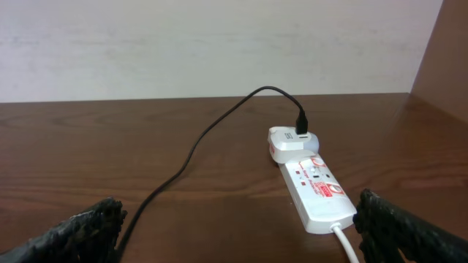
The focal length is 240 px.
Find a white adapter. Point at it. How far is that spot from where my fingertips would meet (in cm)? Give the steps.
Where the fingertips would meet: pixel (231, 217), depth ≈ 9.5 cm
White adapter: pixel (324, 204), depth ≈ 28.2 cm
Forward = object depth − fingertip depth = 28.2 − 9.5 = 18.7 cm
Right of the fingertips ≈ 11.0 cm
Down from the fingertips ≈ 5.4 cm
Total distance = √(forward² + right² + down²) = √(18.7² + 11.0² + 5.4²) = 22.4 cm
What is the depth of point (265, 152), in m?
0.42
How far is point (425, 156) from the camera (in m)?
0.41
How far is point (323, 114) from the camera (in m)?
0.55
